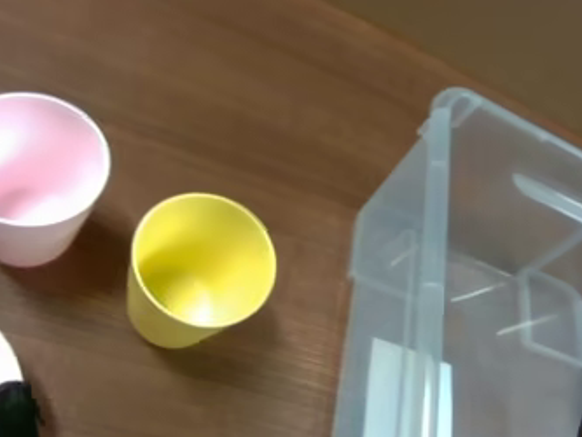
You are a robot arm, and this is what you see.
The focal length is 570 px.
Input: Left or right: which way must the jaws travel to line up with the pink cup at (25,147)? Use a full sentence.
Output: Relative to the gripper, the pink cup at (25,147) is on the left.
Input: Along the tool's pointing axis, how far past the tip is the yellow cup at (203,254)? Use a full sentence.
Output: In the gripper's forward direction, the gap from the tips to the yellow cup at (203,254) measures 0.236 m.
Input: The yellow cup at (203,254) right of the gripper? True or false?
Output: False
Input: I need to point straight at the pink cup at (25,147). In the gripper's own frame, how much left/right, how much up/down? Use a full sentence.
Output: To center the pink cup at (25,147) on the tool axis, the gripper moves 0.164 m to the left and 0.037 m down.
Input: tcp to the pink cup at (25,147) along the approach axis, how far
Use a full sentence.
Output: The along-axis distance from the fingertips to the pink cup at (25,147) works out to 0.234 m.
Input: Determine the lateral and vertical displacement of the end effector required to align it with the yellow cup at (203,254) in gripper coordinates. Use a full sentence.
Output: To center the yellow cup at (203,254) on the tool axis, the gripper moves 0.068 m to the left and 0.108 m down.
